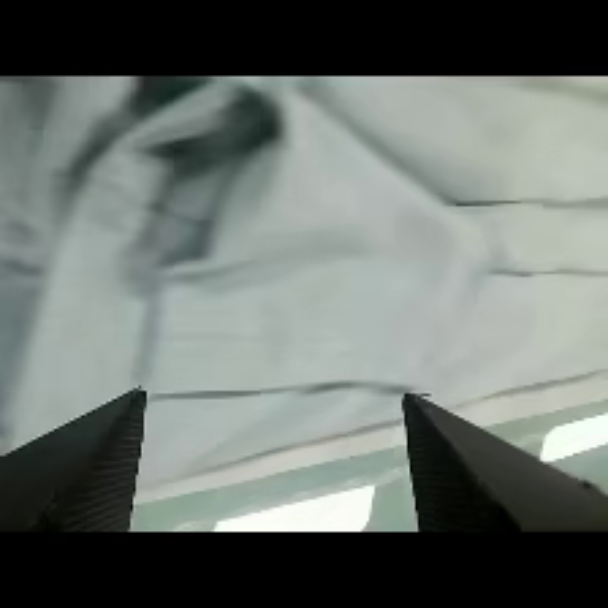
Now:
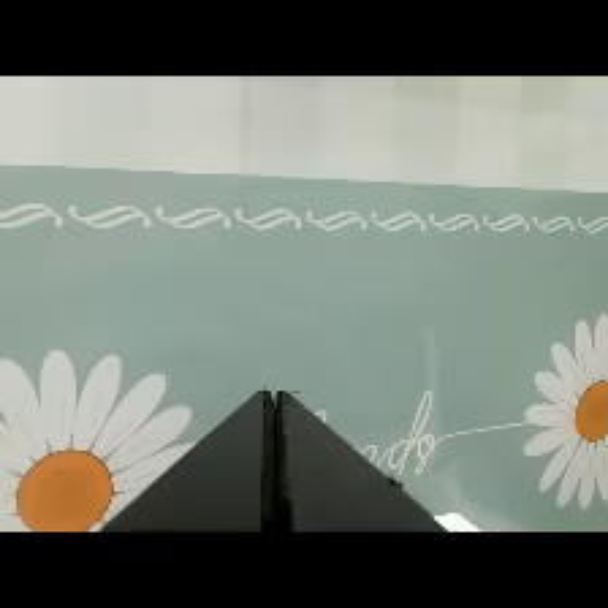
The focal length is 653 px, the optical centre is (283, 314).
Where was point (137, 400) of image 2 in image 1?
out of view
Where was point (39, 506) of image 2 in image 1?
out of view
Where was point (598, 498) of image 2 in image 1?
out of view
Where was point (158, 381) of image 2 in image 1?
out of view
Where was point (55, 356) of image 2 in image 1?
out of view
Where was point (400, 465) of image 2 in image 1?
out of view
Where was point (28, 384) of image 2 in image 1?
out of view
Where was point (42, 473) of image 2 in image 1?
out of view
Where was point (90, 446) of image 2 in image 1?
out of view
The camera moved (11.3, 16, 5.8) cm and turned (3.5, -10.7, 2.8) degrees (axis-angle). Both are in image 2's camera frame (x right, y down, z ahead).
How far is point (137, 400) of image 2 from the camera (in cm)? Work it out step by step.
Same point in image 1: out of view, so can't triangulate
Estimated depth ≈ 27.1 cm
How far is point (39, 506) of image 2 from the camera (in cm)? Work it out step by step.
Same point in image 1: out of view, so can't triangulate
Estimated depth ≈ 25.9 cm
